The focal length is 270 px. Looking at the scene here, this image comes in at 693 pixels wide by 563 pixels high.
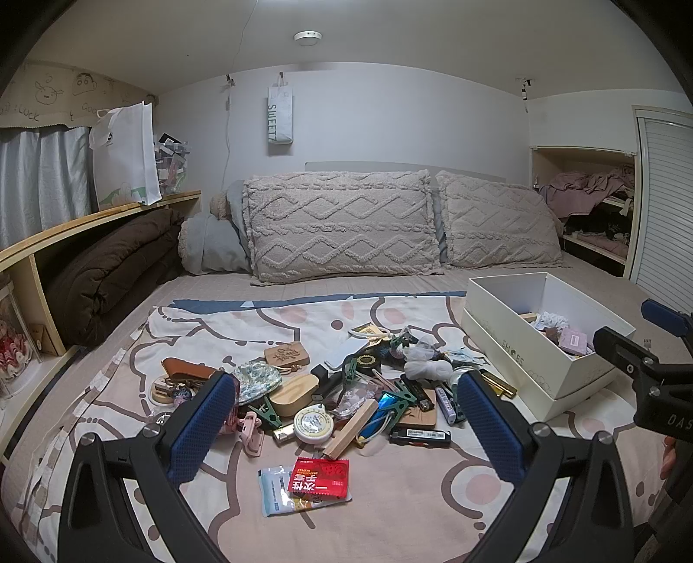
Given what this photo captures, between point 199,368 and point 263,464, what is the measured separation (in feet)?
0.680

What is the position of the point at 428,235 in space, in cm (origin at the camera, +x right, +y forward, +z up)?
(31.0, 92.1, 22.6)

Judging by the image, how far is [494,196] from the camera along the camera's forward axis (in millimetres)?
927

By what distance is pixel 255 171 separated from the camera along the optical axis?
3.835ft

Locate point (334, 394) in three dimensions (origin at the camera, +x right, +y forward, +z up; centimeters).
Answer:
(-1.3, 36.6, -14.0)

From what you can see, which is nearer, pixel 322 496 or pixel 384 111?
pixel 322 496

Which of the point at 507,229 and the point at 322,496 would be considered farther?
the point at 507,229

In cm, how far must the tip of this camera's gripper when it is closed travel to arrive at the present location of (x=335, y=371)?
32.2

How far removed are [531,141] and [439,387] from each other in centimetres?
172.8

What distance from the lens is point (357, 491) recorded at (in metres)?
0.238

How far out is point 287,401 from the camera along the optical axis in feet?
1.120

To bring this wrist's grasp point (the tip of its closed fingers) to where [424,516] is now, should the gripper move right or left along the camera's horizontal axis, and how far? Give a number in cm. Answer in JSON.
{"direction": "right", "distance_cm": 8.4}

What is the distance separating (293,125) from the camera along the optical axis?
1.089 meters

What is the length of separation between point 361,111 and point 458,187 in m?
0.638

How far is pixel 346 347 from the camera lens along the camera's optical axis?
0.472 m

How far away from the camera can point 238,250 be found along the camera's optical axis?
890 millimetres

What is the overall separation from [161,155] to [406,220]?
3.150ft

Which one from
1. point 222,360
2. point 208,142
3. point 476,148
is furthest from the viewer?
point 476,148

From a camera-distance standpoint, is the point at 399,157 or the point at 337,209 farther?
the point at 399,157

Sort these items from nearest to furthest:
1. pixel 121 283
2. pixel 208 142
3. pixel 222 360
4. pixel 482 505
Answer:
1. pixel 482 505
2. pixel 222 360
3. pixel 121 283
4. pixel 208 142

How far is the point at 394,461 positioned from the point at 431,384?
0.473 ft

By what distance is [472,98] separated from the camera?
1.060 meters

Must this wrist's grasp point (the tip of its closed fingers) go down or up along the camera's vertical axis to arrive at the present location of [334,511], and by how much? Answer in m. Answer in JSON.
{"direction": "down", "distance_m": 0.191}

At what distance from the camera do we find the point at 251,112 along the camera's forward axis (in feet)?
3.380

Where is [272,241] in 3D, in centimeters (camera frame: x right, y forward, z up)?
(-22.9, 81.8, 18.0)

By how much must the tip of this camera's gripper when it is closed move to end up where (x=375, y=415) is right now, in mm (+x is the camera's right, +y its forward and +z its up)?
(42, 196, -121)

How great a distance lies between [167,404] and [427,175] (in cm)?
105.0
